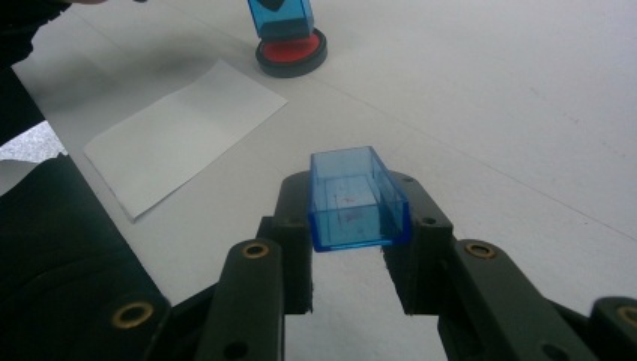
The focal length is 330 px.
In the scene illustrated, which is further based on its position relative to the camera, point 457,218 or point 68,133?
point 68,133

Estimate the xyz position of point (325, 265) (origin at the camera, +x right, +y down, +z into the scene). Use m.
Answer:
(0.004, 0.050, 0.192)

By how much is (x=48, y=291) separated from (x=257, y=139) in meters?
0.169

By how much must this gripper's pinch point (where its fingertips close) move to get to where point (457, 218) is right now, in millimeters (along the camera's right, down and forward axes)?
(75, 17, 84)

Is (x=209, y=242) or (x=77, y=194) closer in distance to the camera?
(x=209, y=242)

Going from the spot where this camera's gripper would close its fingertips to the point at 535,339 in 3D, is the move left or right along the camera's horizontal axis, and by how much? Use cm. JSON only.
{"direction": "right", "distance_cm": 2.3}

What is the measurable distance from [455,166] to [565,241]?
7.3 centimetres

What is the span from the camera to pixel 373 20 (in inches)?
13.37

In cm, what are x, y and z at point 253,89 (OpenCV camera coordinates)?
(-6.0, -8.3, 30.0)

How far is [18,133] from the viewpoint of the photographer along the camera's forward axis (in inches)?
39.59

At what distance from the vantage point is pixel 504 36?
0.958 ft

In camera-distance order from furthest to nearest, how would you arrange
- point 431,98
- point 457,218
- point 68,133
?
point 68,133
point 431,98
point 457,218

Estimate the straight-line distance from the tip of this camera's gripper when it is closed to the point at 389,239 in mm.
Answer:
35

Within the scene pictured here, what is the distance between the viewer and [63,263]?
0.710 feet

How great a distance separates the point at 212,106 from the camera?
29.4 centimetres

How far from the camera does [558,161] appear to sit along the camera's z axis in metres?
0.209

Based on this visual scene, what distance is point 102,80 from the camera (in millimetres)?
347

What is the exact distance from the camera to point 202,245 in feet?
0.698

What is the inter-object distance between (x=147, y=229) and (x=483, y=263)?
0.726 feet

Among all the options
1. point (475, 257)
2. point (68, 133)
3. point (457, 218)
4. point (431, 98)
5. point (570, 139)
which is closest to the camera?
point (475, 257)

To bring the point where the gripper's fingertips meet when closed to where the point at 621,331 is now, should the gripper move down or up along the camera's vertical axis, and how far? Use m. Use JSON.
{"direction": "down", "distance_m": 0.018}

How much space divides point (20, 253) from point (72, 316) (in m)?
0.069

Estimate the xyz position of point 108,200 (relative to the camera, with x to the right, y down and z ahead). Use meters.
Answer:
(-0.159, 0.016, 0.247)

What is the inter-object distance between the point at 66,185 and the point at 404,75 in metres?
0.307

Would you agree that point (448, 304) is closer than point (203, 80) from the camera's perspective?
Yes

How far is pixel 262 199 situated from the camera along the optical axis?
0.746 feet

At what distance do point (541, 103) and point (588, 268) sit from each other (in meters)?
0.127
